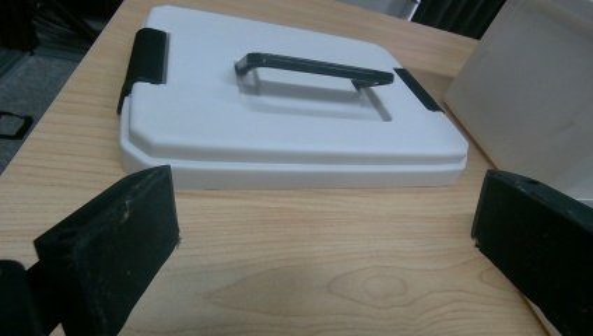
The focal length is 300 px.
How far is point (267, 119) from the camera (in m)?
0.18
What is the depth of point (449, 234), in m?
0.20
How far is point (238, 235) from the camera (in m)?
0.15
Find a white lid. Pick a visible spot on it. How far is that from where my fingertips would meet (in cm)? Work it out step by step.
Where the fingertips would meet: pixel (322, 188), depth ~ 11.4 cm
White lid: pixel (280, 118), depth ~ 18.7 cm
Forward = object depth - fingertip depth = 18.7 - 11.4 = 7.3 cm
Right of the fingertips ~ -2.0 cm
Down from the fingertips ~ -3.8 cm
Straight-line distance = sqrt(forward**2 + right**2 + down**2) = sqrt(7.3**2 + (-2.0)**2 + (-3.8)**2) = 8.5 cm
